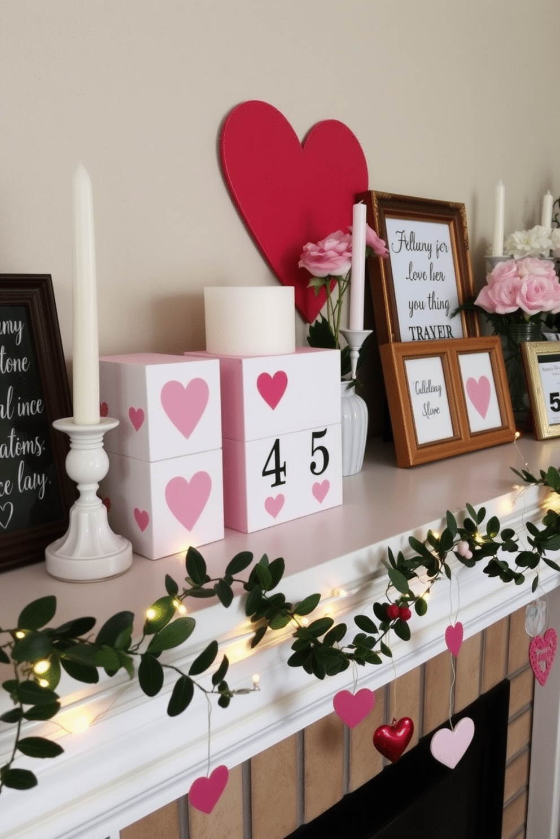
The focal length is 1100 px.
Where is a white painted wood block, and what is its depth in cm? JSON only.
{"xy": [280, 436], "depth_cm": 108.8}
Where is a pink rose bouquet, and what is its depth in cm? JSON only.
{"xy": [330, 273], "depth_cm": 125.4}
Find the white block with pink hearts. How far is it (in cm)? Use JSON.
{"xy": [163, 450], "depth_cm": 99.3}
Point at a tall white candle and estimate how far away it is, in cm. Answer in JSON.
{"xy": [84, 304], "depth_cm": 92.0}
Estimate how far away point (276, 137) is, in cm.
126.5
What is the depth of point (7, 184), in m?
1.03
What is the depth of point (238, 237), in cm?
125.0
